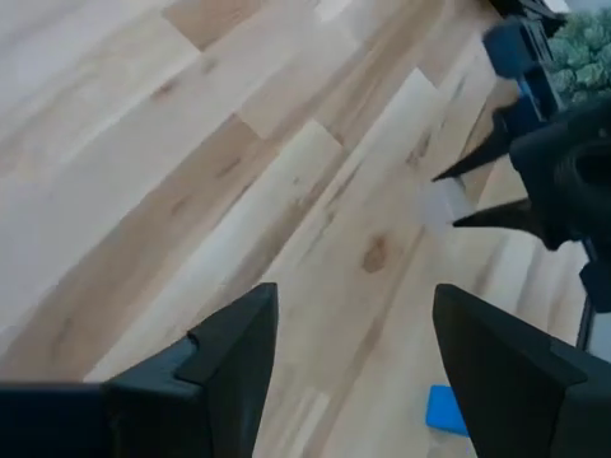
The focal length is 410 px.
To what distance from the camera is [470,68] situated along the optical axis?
45.6 cm

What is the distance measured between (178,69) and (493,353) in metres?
0.280

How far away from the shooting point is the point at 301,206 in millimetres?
305

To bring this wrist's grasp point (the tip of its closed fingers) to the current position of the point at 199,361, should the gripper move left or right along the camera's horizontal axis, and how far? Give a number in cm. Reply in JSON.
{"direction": "left", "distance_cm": 3.2}

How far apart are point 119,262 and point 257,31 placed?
0.209m

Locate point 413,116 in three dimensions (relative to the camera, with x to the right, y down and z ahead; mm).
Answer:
(103, -107, 387)

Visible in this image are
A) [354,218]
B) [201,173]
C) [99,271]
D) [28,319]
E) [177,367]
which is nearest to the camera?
[177,367]

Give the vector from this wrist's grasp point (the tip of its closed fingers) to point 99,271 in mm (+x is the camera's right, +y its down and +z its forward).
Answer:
(-129, 4, 124)

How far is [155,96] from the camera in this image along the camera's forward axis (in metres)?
0.276

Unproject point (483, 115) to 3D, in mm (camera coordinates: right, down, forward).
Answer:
(195, -125, 442)

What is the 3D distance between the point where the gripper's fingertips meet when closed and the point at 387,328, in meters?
0.215

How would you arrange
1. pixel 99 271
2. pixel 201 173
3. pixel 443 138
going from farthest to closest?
pixel 443 138 → pixel 201 173 → pixel 99 271

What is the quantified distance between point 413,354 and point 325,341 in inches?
3.09

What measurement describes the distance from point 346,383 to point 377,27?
1.071 ft

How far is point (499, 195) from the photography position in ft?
1.371

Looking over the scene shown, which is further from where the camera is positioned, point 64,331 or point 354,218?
point 354,218

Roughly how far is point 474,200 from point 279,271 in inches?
8.82

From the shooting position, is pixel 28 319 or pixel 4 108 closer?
pixel 28 319

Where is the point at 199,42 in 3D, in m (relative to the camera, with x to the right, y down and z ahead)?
(-0.076, -0.134, 0.301)

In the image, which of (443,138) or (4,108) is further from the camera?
(443,138)

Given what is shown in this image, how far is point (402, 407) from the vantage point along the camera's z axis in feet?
0.981

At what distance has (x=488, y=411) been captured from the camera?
0.077 metres

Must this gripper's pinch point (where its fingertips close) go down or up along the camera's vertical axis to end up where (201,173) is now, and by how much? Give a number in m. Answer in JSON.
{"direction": "up", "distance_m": 0.057}

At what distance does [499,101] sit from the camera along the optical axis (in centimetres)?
46.5

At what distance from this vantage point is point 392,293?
32.2 cm

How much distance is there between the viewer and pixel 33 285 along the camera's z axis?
218 millimetres

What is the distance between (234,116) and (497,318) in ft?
0.837
